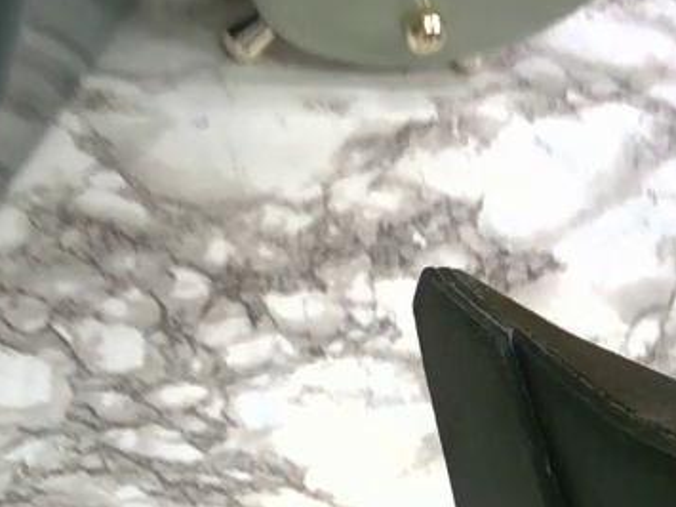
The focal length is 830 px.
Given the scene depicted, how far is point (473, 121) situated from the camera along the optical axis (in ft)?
1.647

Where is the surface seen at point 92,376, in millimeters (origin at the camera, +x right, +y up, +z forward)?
(-99, -49, 326)

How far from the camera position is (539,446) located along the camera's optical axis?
0.340 feet

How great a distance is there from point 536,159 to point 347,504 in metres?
0.252

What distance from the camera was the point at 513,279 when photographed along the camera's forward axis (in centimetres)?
45.5

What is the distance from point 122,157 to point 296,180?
0.090 m

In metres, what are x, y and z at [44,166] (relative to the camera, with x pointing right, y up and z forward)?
(-0.133, 0.039, 0.358)

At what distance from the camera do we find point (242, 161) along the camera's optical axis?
1.346 ft

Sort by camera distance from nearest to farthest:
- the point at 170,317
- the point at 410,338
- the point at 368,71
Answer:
the point at 170,317 < the point at 410,338 < the point at 368,71

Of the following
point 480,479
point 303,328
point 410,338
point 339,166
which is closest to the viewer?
point 480,479

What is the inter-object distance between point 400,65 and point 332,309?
0.155 m

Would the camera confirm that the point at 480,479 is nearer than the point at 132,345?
Yes

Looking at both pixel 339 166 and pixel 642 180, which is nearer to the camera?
pixel 339 166

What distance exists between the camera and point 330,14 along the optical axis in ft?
1.349

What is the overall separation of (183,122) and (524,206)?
7.97 inches

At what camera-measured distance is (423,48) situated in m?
0.432

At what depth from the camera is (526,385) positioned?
0.106 m

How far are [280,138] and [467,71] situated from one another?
152 mm

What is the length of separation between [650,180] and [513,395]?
47.6 cm

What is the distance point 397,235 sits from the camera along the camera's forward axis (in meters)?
0.433

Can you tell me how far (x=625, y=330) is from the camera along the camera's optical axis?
474mm

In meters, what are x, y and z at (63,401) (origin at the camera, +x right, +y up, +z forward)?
(-0.107, -0.058, 0.316)

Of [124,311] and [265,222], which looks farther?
[265,222]
